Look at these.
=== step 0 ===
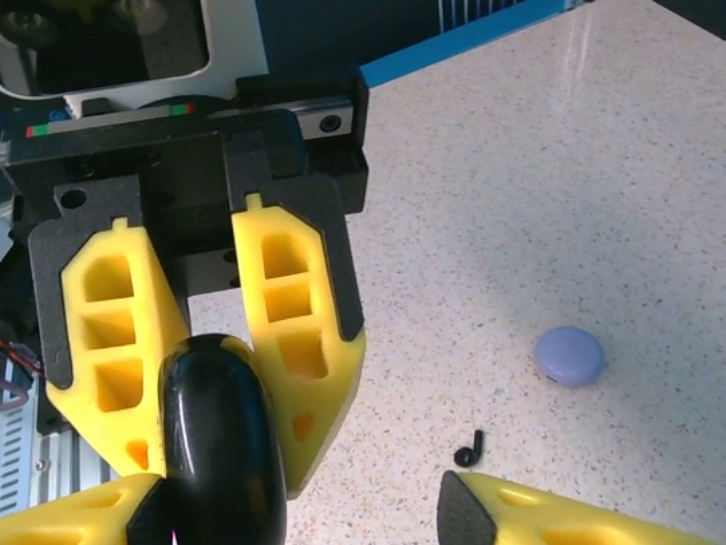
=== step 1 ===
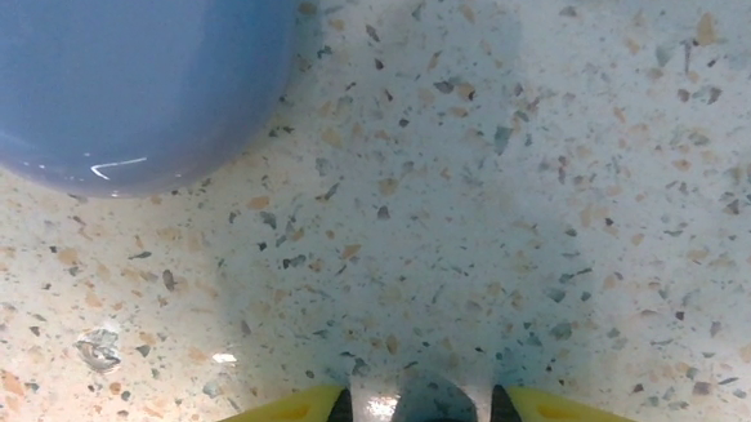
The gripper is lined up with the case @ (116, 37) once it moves 3.6 centimetres left and 6.6 centimetres up.
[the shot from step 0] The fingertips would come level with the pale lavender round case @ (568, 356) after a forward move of 27.1 centimetres.
